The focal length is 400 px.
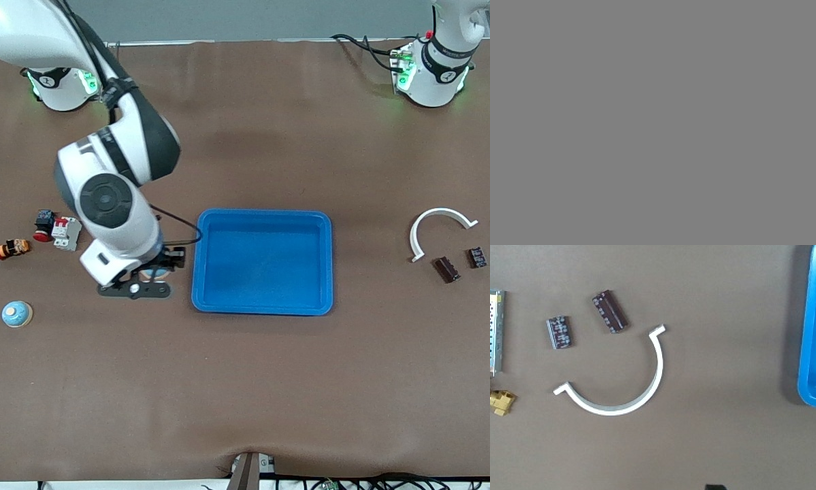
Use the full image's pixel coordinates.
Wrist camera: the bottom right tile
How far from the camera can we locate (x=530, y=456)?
65.0 cm

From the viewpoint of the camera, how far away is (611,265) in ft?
1.95

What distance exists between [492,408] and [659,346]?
0.958 ft

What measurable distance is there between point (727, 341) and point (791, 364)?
0.11m

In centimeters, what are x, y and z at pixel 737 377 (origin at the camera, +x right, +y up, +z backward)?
(13.1, -1.5, -64.4)

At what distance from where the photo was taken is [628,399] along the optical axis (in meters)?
0.64

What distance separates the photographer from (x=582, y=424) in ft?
2.11

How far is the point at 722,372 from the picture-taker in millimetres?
641

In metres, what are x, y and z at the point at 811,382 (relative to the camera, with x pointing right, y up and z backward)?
(0.248, -0.023, -0.651)

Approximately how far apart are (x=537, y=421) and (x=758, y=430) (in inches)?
14.24

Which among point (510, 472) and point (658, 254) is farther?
point (510, 472)

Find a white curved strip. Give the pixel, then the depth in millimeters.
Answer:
[629, 406], 621 millimeters

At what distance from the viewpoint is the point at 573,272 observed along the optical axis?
1.941 ft

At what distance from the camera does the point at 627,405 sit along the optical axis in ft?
2.05

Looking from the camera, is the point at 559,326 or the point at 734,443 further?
the point at 734,443

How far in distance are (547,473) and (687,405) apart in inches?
10.35

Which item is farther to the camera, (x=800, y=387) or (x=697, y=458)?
(x=697, y=458)

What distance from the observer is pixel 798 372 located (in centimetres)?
64.9
